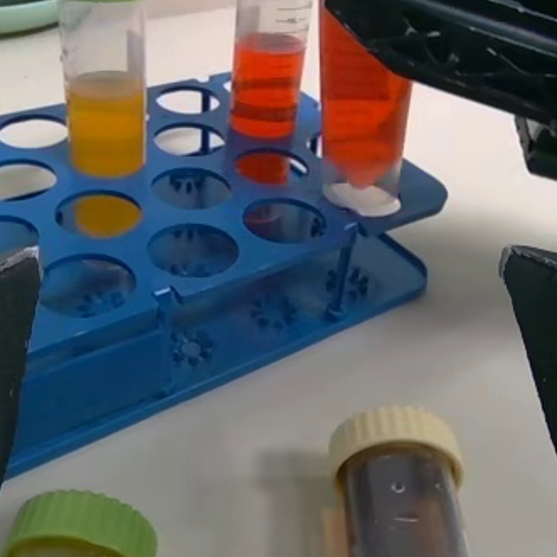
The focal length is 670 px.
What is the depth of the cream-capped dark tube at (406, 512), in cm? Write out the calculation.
Physical span ≈ 2.6 cm
Edge pixels: (346, 521), (458, 506)
Span in the image = sqrt((458 - 346)^2 + (521 - 506)^2) = 113 px
Distance from the camera = focal length * physical span / span in the image = 670 * 2.6 / 113 = 15.4 cm
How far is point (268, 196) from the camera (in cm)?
22.8
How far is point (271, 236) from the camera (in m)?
0.223
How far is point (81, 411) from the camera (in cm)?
19.0
